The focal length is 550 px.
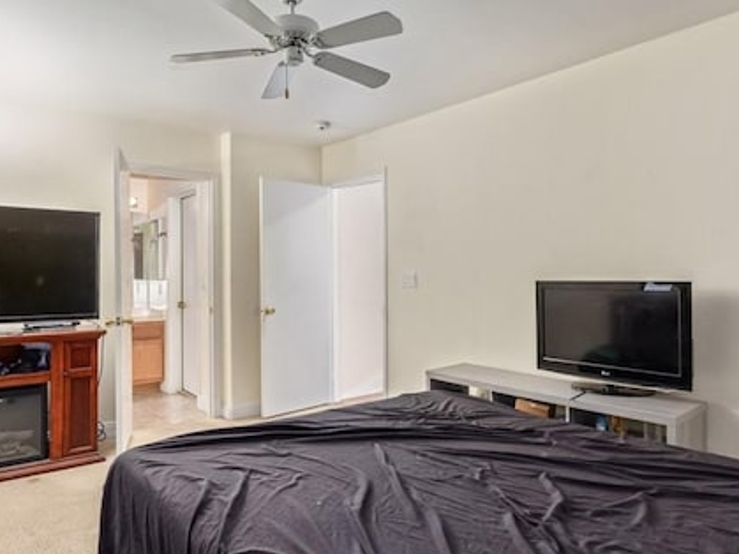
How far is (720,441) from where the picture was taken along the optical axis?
2.70 metres

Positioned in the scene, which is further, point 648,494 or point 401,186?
point 401,186

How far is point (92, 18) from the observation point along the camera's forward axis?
8.25 ft

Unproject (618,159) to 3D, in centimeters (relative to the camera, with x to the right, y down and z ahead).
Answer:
(139, -66, 309)

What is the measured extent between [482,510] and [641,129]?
2.46 meters

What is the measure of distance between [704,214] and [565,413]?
4.07 feet

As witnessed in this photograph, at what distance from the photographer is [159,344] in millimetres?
6020

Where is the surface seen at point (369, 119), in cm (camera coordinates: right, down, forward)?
(0, -124, 428)

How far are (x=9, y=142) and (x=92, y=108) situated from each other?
591 millimetres

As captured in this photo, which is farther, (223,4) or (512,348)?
(512,348)

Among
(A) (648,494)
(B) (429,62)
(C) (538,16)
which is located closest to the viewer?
(A) (648,494)

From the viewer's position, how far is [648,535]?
121cm

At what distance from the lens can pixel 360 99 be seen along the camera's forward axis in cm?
377

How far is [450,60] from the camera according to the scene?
313 centimetres

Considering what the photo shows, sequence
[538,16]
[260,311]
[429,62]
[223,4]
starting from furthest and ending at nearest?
[260,311] → [429,62] → [538,16] → [223,4]

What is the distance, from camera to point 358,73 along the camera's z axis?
8.13ft

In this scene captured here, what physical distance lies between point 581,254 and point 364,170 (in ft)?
7.01

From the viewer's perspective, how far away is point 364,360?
549cm

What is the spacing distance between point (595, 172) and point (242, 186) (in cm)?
290

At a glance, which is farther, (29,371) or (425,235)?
(425,235)

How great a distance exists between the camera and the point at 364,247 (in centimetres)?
547

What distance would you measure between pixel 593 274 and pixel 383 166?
203 cm

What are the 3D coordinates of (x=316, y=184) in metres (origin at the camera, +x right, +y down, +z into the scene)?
(-0.51, -0.89, 5.23)
